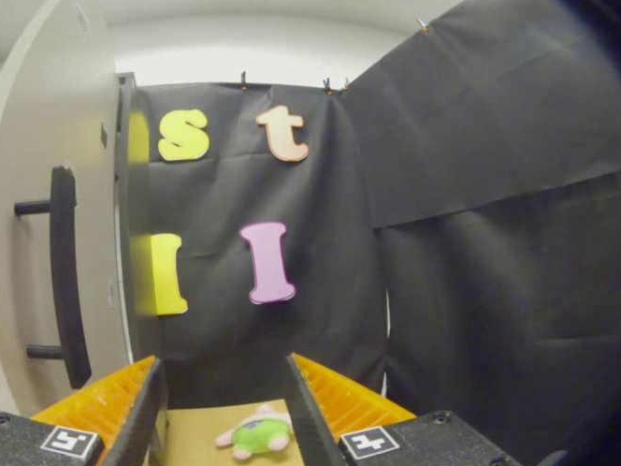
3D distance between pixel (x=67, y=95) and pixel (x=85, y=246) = 182 mm
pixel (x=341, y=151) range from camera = 1154 mm
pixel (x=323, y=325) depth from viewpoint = 1027 mm
